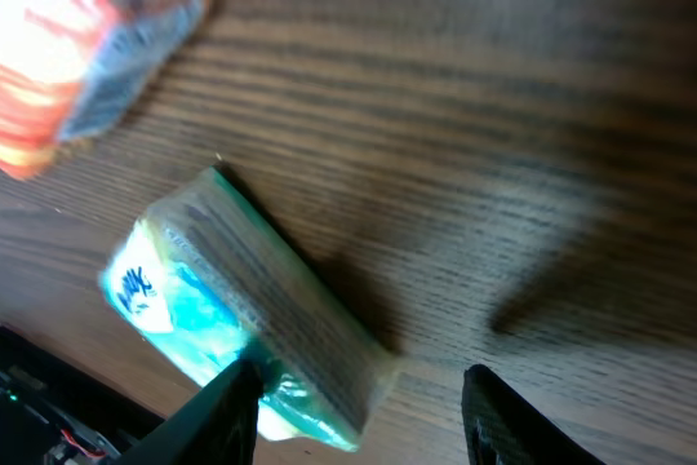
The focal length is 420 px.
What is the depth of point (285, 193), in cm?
10.0
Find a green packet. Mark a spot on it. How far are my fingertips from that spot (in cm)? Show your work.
Where the fingertips would meet: pixel (369, 384), depth ≈ 9.5 cm
Green packet: pixel (207, 279), depth ≈ 9.0 cm
Forward = object depth - fingertip depth = 9.0 - 9.5 = -0.5 cm
Right of the fingertips ≈ -3.5 cm
Down from the fingertips ≈ -2.4 cm
Total distance = √(forward² + right² + down²) = √((-0.5)² + (-3.5)² + (-2.4)²) = 4.3 cm
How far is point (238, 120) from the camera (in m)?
0.093
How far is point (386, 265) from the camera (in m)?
0.099
